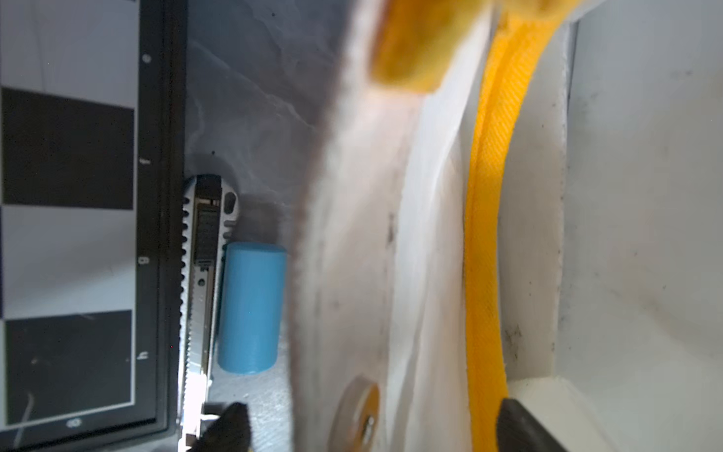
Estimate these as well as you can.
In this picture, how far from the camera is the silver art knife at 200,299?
16.3 centimeters
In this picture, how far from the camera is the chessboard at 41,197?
11.7 centimeters
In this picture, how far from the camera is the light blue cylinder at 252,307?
16.2 centimeters
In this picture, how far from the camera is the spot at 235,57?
17.4 centimeters
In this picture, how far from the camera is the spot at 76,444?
12.5 centimeters
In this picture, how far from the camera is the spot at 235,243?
16.6 centimeters
